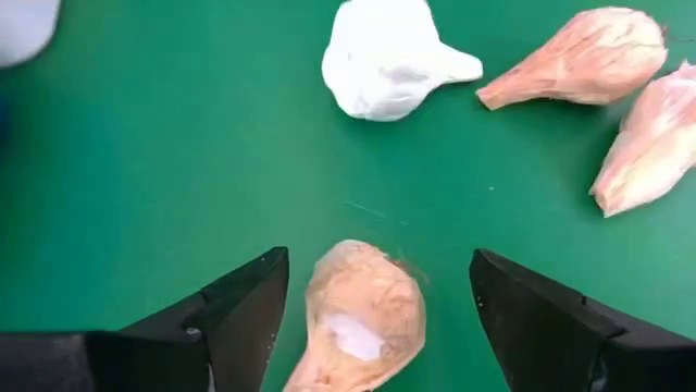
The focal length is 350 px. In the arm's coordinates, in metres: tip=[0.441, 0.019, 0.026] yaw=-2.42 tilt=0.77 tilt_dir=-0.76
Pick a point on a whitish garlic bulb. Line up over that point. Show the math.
Whitish garlic bulb: at (603, 56)
Going straight down, the gripper lands at: (384, 262)
Gap right in the picture: about 0.093 m
Gap up in the picture: about 0.083 m
Picture right, in the arm's axes = (cos(yaw), sin(yaw)) = (cos(-2.42), sin(-2.42)) = (-0.751, -0.661)
Picture up, in the arm's axes = (-sin(yaw), cos(yaw)) = (0.661, -0.751)
Move = gap right * picture right + gap up * picture up = 0.093 * (-0.751, -0.661) + 0.083 * (0.661, -0.751) = (-0.015, -0.124) m
New position = tip + move = (0.441, 0.019) + (-0.015, -0.124) = (0.426, -0.105) m
Length of the move = sqrt((-0.015)^2 + (-0.124)^2) = 0.125 m
Lined up already (within 0.02 m)? 0.125 >= 0.02, so no
